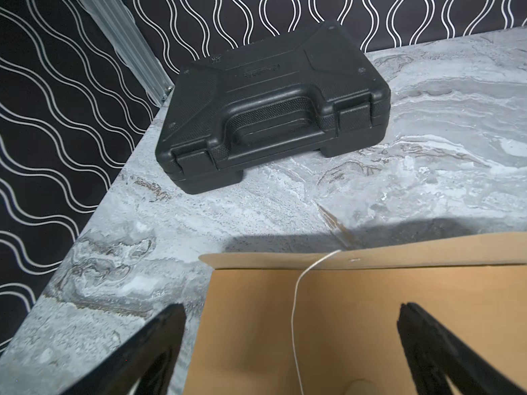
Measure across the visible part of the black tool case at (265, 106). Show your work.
True size ≈ 21.7 cm
Opposite edges: (160, 136), (380, 75)
Size in the image = √((380 - 160)² + (136 - 75)²) = 228 px
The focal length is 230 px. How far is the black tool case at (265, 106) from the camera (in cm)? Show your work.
Distance = focal length · true size / size in the image = 230 · 21.7 / 228 = 21.9 cm
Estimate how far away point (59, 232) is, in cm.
27.3
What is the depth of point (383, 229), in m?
0.192
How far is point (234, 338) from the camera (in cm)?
16.3
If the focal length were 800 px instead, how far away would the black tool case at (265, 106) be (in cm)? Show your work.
Distance = focal length · true size / size in the image = 800 · 21.7 / 228 = 76.1 cm
